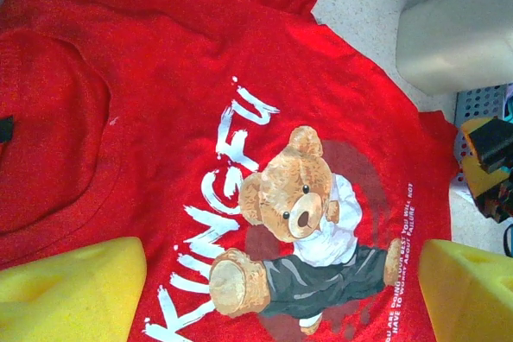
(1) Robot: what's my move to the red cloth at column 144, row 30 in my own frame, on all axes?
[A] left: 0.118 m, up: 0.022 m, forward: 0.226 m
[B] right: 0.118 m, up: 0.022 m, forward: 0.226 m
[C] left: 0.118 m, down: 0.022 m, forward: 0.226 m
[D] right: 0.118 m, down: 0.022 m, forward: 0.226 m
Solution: [A] left: 0.118 m, up: 0.022 m, forward: 0.226 m
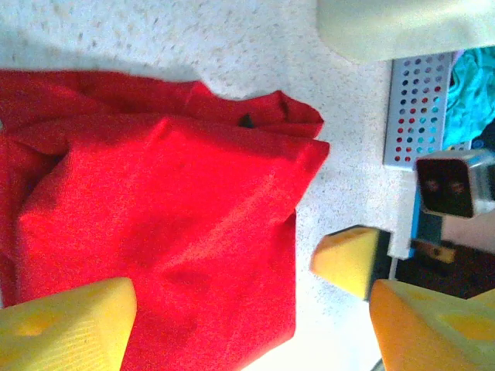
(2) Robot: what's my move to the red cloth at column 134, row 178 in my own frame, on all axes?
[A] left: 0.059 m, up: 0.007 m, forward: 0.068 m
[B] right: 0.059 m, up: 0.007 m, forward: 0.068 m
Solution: [A] left: 0.059 m, up: 0.007 m, forward: 0.068 m
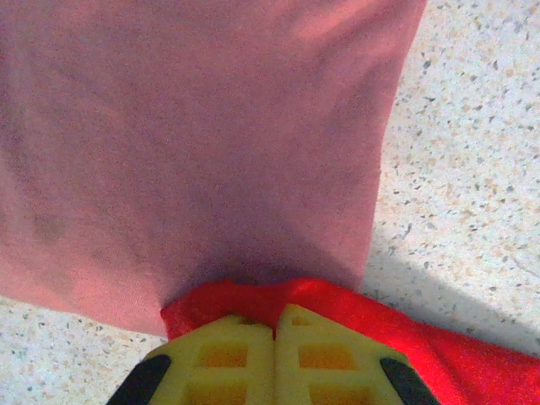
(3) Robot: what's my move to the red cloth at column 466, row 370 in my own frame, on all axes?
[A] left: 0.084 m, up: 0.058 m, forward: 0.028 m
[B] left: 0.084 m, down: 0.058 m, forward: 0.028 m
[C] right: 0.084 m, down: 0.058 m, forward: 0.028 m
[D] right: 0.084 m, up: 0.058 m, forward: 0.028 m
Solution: [C] right: 0.084 m, down: 0.058 m, forward: 0.028 m
